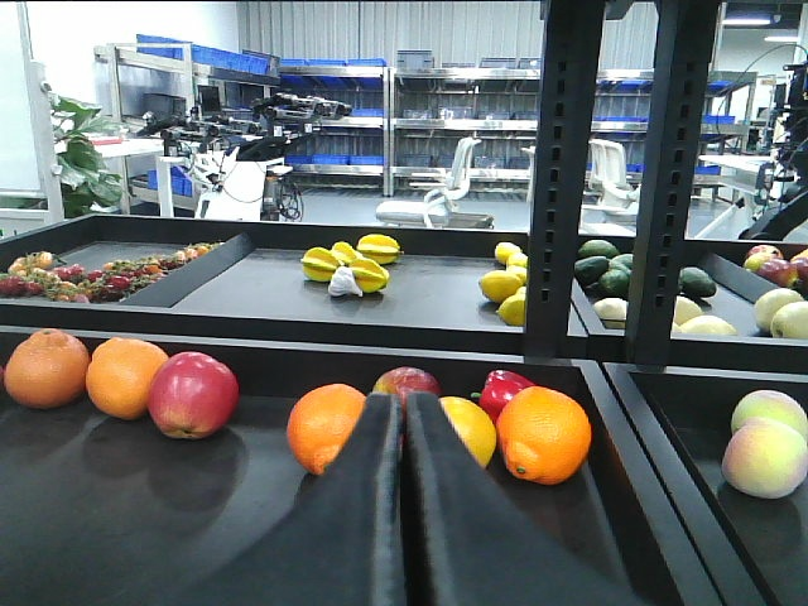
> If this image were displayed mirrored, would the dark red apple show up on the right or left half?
right
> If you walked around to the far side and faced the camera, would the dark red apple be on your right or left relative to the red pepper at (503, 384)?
right
